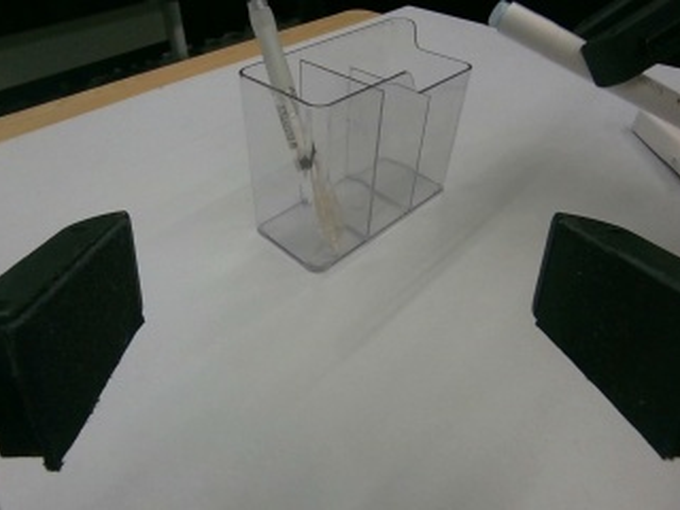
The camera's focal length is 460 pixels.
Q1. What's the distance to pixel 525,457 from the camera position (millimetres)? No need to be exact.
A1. Roughly 193mm

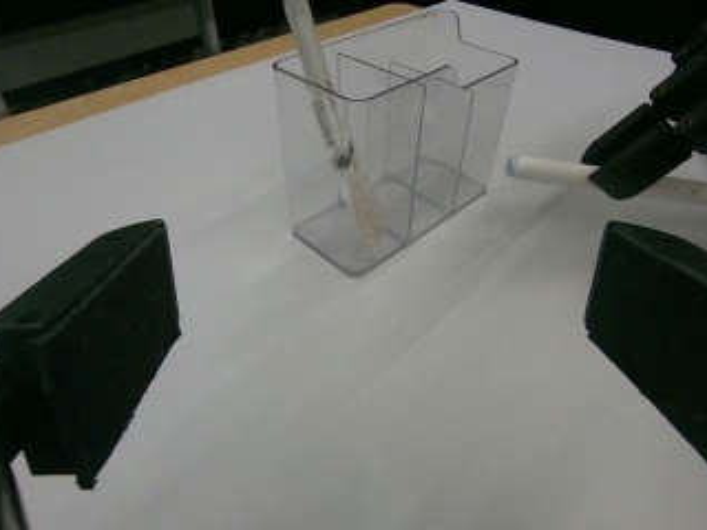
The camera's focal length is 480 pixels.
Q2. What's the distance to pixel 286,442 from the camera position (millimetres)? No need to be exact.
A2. Roughly 196mm

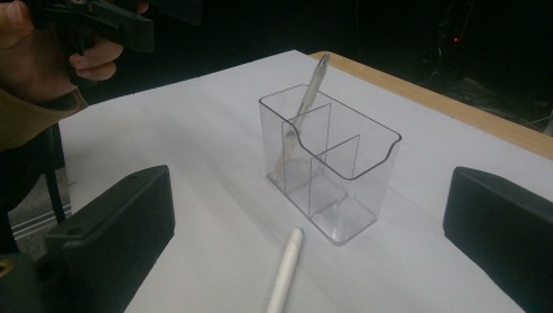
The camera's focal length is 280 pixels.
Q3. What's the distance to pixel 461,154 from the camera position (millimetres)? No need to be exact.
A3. Roughly 365mm

